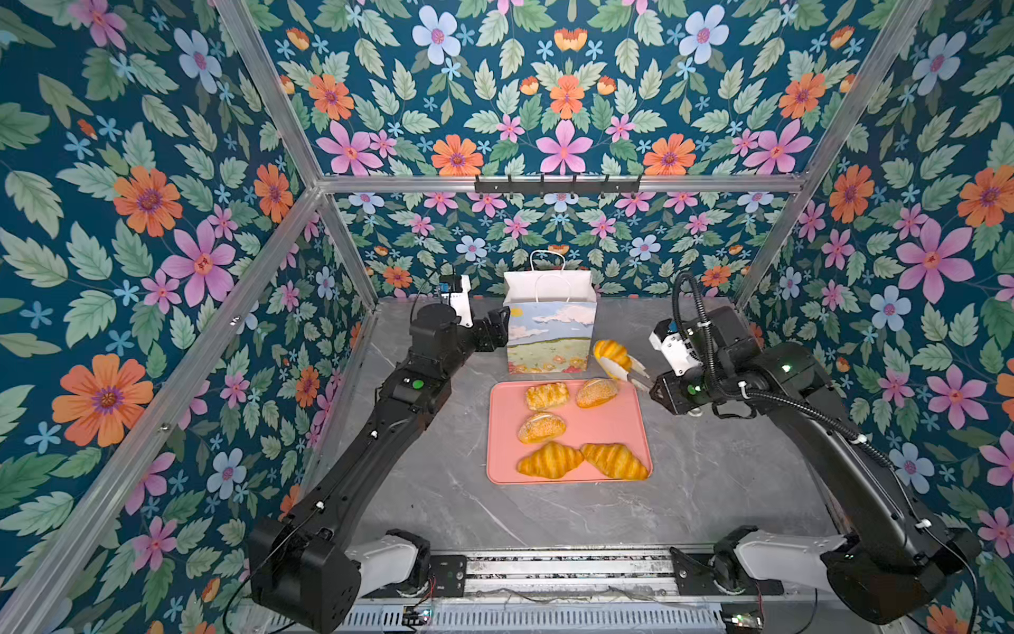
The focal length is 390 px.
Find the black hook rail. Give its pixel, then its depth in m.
(542, 185), 0.923 m
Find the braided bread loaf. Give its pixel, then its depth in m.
(540, 397), 0.963 m
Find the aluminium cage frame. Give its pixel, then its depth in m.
(111, 489), 0.485 m
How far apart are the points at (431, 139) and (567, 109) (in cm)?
31.2
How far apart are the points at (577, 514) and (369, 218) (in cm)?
90.9
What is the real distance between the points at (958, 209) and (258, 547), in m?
1.07
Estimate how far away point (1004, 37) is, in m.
0.56
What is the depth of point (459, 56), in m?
0.75
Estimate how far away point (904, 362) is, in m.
0.72
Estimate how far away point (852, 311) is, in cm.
84.3
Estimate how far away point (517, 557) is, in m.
0.79
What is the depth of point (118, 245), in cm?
53.0
